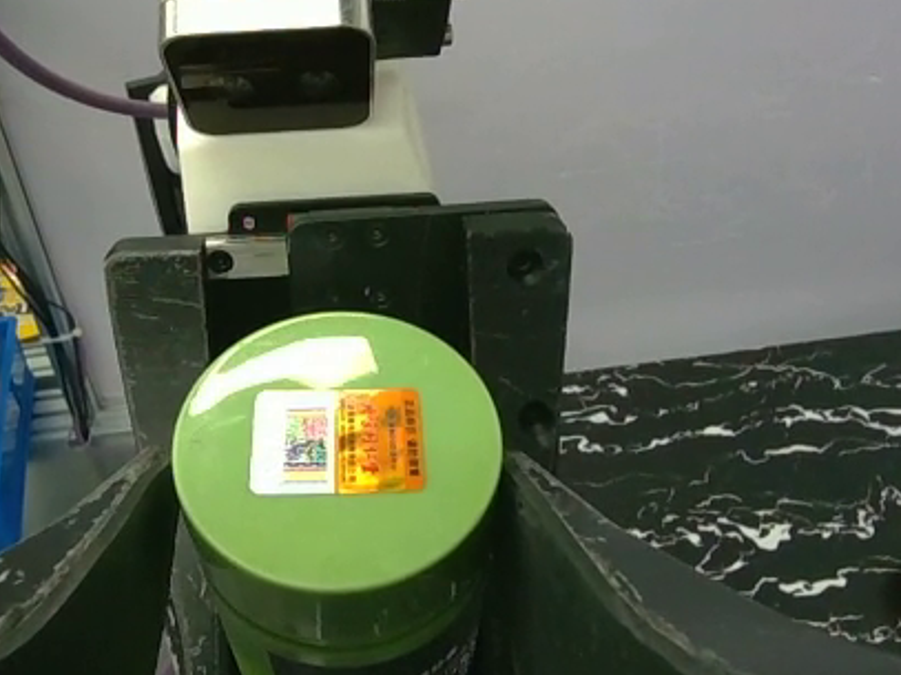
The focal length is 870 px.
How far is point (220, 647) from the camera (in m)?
0.163
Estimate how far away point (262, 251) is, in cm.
19.7
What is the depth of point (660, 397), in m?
0.800
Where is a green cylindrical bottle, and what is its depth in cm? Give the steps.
Position in the image: (337, 448)
Endpoints: (200, 546), (488, 546)
Size in pixels = 488 - 200 = 288 px
Real size: about 3.9 cm
Depth = focal length * real size / size in pixels = 870 * 3.9 / 288 = 11.8 cm
